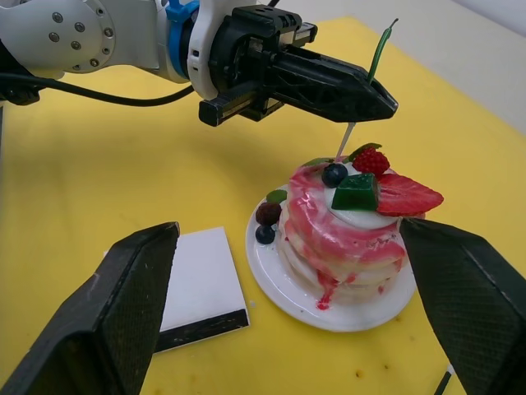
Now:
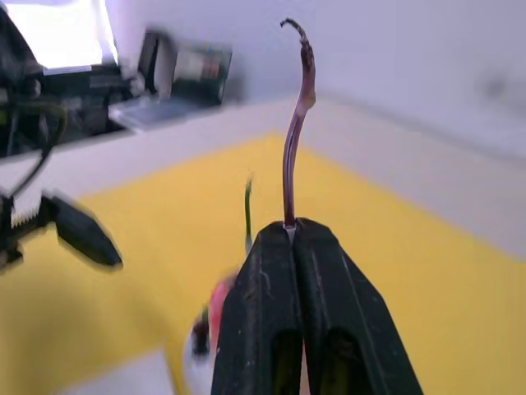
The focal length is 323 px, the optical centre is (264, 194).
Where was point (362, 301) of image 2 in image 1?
on the gripper
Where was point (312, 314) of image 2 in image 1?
on the gripper
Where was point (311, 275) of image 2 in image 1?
on the gripper
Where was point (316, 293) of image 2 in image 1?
on the gripper
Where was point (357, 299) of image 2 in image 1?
on the gripper
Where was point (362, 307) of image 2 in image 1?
on the gripper
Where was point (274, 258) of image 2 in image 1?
on the gripper
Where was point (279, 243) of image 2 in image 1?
on the gripper
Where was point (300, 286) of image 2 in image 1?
on the gripper
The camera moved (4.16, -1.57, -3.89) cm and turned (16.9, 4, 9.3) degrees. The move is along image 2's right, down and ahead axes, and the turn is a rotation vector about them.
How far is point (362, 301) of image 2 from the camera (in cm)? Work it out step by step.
Same point in image 1: it moves with the camera, so can't triangulate
Depth by eye ~ 6.4 cm
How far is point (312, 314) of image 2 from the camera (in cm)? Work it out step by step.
Same point in image 1: it moves with the camera, so can't triangulate
Depth by eye ~ 6.3 cm
